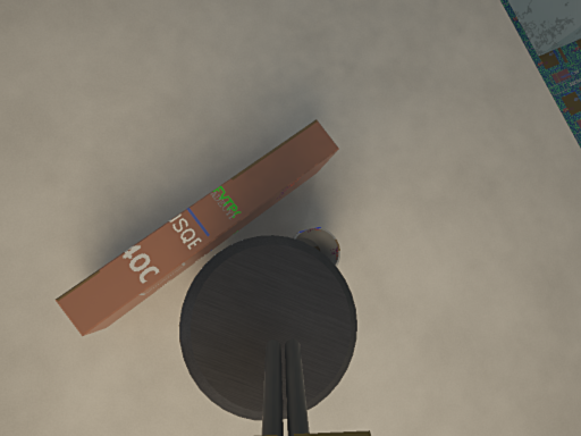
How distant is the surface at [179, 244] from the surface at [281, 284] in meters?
0.084 metres
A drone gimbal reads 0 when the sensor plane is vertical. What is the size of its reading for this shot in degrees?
75 deg
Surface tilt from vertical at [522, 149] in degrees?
90 deg
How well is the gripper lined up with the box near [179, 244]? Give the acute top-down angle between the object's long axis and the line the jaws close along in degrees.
36 deg
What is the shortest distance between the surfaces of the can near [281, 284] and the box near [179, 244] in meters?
0.010 metres
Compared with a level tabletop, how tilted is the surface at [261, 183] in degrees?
0 deg
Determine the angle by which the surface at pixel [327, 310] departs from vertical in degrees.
90 deg
